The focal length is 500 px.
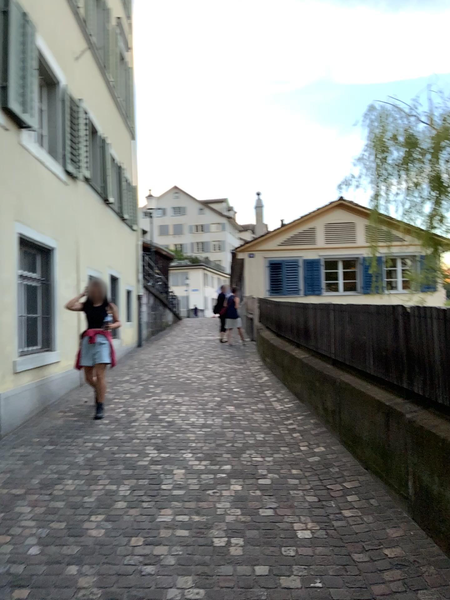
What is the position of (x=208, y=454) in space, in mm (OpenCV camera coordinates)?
(-135, 1417, 4406)

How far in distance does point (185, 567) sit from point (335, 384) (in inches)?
98.8

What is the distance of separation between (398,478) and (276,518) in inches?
32.7

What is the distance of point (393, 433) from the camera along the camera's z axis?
3.33m

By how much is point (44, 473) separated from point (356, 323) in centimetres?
283

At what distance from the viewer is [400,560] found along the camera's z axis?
2.71 m

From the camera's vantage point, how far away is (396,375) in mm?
3520

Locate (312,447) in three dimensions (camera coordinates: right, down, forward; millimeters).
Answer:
(790, 1389, 4516)

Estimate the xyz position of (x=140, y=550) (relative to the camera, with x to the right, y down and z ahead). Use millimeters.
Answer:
(-469, 1446, 2818)

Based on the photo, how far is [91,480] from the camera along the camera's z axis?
3.83 meters

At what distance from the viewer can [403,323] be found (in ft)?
11.1

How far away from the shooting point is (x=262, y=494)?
3566 mm

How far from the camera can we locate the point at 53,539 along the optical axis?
294 centimetres

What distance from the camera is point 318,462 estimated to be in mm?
4168

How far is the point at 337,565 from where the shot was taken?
8.81 ft
